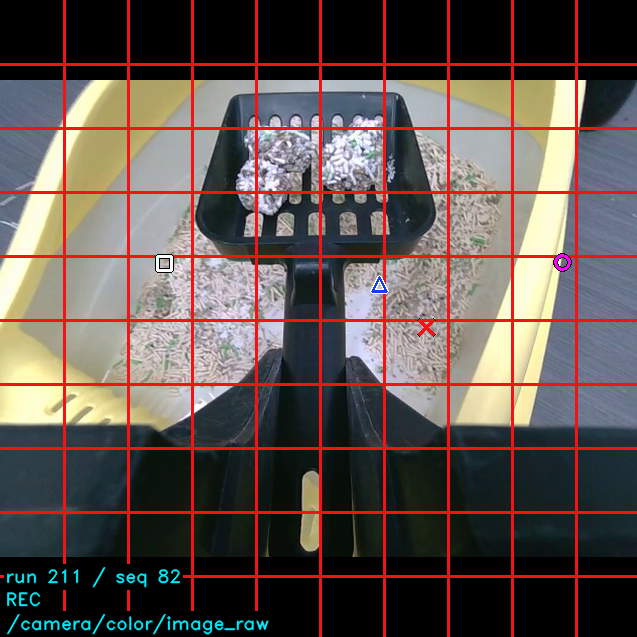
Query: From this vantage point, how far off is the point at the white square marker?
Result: From the look of it, the point at the white square marker is 31.0 cm from the camera.
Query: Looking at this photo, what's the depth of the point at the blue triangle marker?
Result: From the lens, the point at the blue triangle marker is about 30.1 cm away.
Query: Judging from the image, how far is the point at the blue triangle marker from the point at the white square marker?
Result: The distance of the point at the blue triangle marker from the point at the white square marker is about 16.8 cm.
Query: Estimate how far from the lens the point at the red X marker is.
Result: From the lens, the point at the red X marker is about 28.6 cm away.
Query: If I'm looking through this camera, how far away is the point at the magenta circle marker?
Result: From the viewpoint of this photo, the point at the magenta circle marker is 31.0 cm away.
